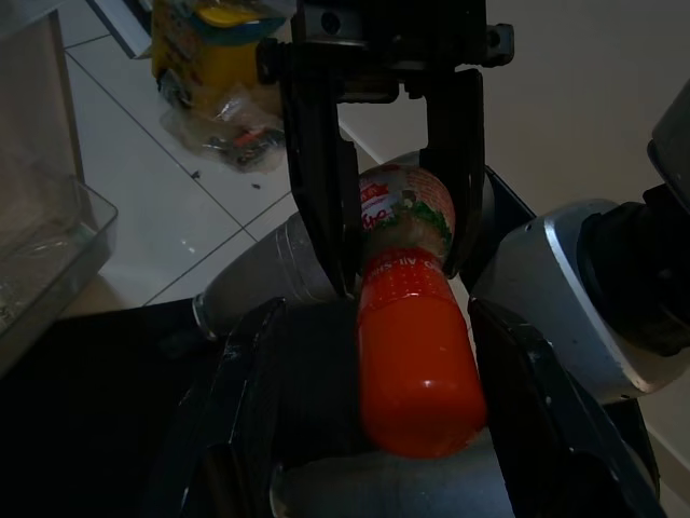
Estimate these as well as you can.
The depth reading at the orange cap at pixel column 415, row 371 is 3.4in.
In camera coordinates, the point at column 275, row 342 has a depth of 3.7in.
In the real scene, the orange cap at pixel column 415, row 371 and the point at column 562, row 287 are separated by 7.8in, point to point.
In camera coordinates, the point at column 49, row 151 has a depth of 16.1in.
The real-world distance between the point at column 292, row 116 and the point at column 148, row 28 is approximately 42.8in.
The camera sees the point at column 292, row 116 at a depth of 5.2in.
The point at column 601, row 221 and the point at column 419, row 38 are 7.4in apart.
